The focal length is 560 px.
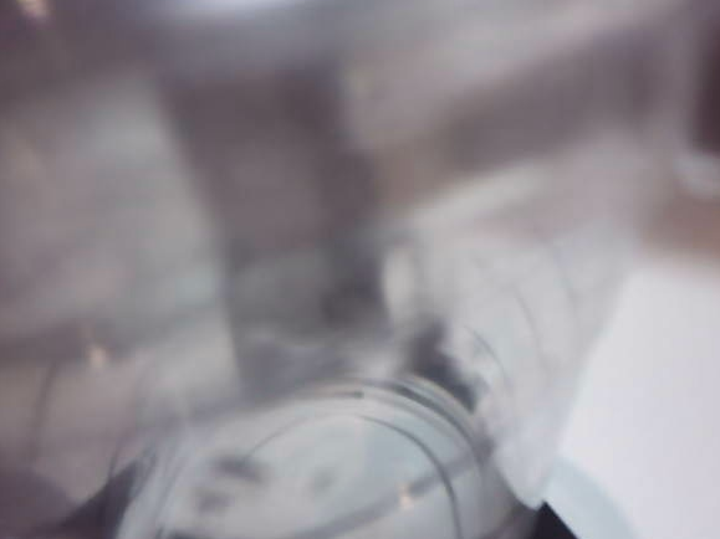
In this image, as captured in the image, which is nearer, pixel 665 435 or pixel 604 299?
pixel 665 435

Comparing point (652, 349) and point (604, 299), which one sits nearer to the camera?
point (652, 349)

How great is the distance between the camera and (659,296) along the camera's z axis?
272mm

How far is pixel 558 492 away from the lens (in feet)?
0.65

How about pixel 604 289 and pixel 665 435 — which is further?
pixel 604 289

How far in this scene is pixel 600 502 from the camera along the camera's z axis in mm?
195

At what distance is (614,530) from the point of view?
186 millimetres

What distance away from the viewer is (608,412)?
0.730 ft

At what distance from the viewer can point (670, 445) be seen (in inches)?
8.20

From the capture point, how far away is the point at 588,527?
0.19 m

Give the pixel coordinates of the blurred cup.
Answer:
(351,334)

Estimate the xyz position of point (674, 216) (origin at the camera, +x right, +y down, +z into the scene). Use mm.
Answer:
(184, -31, 324)

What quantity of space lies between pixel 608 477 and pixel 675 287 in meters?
0.12

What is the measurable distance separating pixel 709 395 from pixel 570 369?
0.174 ft

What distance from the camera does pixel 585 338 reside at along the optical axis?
0.26 metres

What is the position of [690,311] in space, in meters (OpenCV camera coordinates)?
(0.156, 0.020, 0.262)

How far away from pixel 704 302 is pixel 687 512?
116mm

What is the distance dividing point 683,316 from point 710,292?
0.03 m
